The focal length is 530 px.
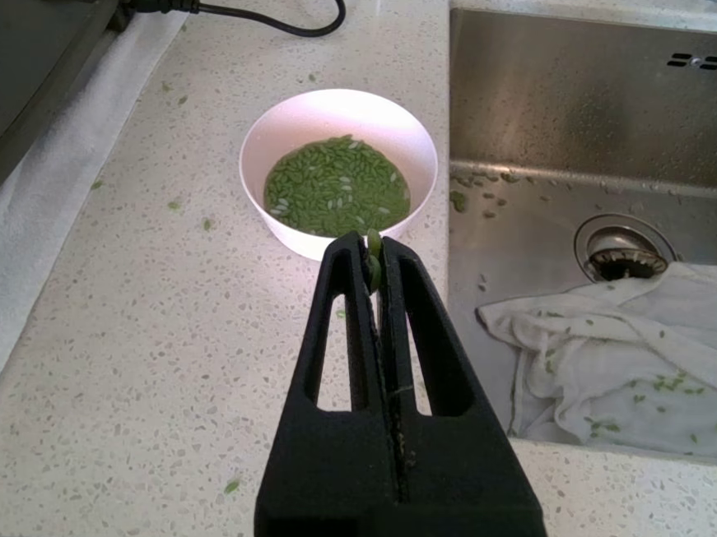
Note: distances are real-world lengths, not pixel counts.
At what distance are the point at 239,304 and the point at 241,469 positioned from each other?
10.4 cm

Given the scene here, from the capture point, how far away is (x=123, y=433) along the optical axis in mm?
296

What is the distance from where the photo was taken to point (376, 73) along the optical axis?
46.1 centimetres

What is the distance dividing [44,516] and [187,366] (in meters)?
0.109

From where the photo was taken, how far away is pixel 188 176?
1.294 feet

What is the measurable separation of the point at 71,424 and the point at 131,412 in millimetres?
35

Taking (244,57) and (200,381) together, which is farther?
(244,57)

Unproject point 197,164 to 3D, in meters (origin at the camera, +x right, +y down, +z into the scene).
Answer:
(-0.124, -0.080, 0.401)

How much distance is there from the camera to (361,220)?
363mm

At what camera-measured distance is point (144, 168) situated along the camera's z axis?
1.298ft

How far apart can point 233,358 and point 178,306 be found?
0.053m

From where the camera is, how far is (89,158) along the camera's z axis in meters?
0.393

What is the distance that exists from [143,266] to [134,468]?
0.436 feet

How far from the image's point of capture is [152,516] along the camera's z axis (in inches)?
10.82

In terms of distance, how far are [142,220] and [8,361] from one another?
0.412 feet

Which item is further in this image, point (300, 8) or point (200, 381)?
point (300, 8)

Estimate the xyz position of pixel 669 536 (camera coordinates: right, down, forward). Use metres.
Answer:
(0.155, 0.134, 0.273)

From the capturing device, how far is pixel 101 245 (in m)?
0.360

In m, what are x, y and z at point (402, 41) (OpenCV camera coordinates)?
(0.039, -0.205, 0.484)

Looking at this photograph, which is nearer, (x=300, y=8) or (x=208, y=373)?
(x=208, y=373)

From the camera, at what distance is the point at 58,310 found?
1.092ft
